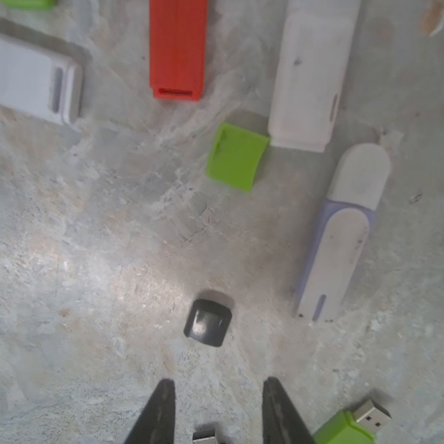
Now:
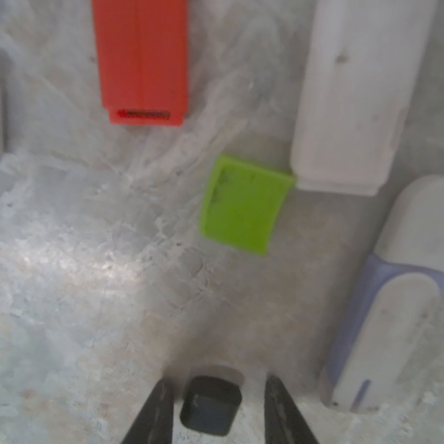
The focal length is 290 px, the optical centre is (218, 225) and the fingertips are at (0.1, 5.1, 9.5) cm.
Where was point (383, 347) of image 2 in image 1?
[333, 267]
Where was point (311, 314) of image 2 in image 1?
[284, 248]
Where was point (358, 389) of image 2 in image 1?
[317, 302]
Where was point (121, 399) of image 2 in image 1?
[138, 320]
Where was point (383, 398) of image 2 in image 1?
[339, 322]
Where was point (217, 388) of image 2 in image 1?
[214, 305]
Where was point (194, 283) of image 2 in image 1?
[200, 220]
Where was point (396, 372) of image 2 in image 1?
[343, 288]
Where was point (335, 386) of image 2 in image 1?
[300, 300]
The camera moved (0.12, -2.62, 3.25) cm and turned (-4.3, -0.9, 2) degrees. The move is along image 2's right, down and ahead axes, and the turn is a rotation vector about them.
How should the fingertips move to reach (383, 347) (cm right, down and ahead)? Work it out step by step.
Same point in image 1: (333, 267)
Lens distortion: small
With the camera's turn undone = (333, 267) rotated by (4.3, 0.9, -2) degrees = (338, 241)
Parallax in y = 241 − 347 = -106 px
Pixels from centre = 241 − 225 = 16 px
Depth = (focal length × move down − pixels from centre × move ahead) ÷ parallax = (290 × (-2.62) − 16 × 3.25) ÷ (-106) = (-759.8 − 52) ÷ (-106) = -811.8 ÷ (-106) = 7.7 cm
Right of the camera ≈ 4.4 cm
Down from the camera ≈ 3.0 cm
From the fingertips = (right, down, depth) − fingertips = (4.4, 3.0, 7.7) − (0.1, 5.1, 9.5) = (4.3, -2.1, -1.8) cm
Between the fingers? no
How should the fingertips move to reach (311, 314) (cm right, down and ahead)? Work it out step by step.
Same point in image 1: (284, 248)
Lens distortion: small
With the camera's turn undone = (284, 248) rotated by (4.3, 0.9, -2) degrees = (289, 224)
Parallax in y = 224 − 314 = -90 px
Pixels from centre = 224 − 225 = -1 px
Depth = (focal length × move down − pixels from centre × move ahead) ÷ parallax = (290 × (-2.62) − (-1) × 3.25) ÷ (-90) = (-759.8 − (-3.25)) ÷ (-90) = -756.55 ÷ (-90) = 8.4 cm
Right of the camera ≈ 2.7 cm
Down from the camera ≈ 2.4 cm
From the fingertips = (right, down, depth) − fingertips = (2.7, 2.4, 8.4) − (0.1, 5.1, 9.5) = (2.6, -2.7, -1.1) cm
Between the fingers? no
